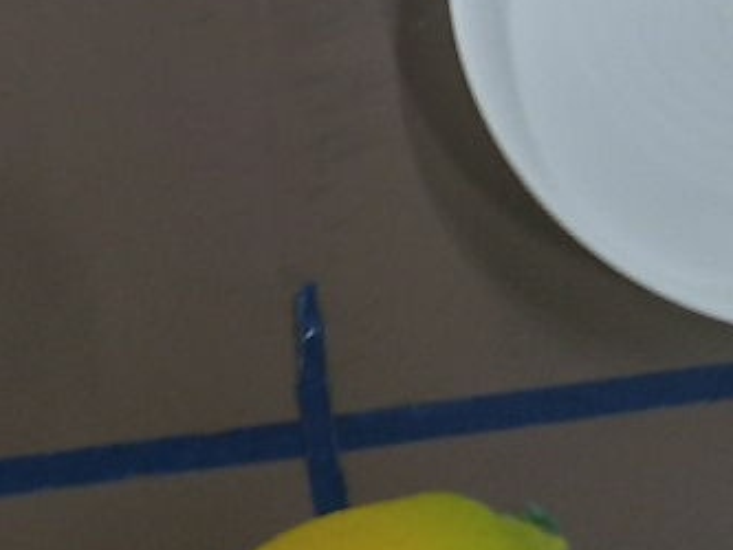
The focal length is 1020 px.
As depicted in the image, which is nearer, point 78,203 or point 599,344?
point 78,203

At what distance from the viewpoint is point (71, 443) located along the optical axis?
0.27 metres

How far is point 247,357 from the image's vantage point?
0.895ft

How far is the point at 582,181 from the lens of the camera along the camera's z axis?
0.919 ft

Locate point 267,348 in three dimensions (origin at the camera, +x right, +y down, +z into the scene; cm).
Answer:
(-2.6, 2.0, 27.4)

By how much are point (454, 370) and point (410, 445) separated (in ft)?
0.08

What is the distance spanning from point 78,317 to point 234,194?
5.3 cm

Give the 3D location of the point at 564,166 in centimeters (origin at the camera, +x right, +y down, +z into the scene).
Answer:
(5.2, -2.9, 28.0)

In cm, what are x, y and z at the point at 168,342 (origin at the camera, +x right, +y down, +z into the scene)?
(-5.2, 1.8, 27.0)

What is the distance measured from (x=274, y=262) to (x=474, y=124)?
6.7cm

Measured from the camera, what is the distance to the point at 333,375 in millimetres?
276

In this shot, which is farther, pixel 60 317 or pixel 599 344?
pixel 599 344

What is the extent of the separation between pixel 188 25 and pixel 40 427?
11.5 cm

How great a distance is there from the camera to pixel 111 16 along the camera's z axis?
26.7 centimetres

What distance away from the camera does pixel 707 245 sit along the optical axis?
28.4cm

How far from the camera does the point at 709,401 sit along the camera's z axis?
29.3 centimetres

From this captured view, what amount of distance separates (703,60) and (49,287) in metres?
0.19

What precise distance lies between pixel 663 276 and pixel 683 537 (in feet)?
0.23

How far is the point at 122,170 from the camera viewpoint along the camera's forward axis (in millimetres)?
268

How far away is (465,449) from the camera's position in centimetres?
28.2
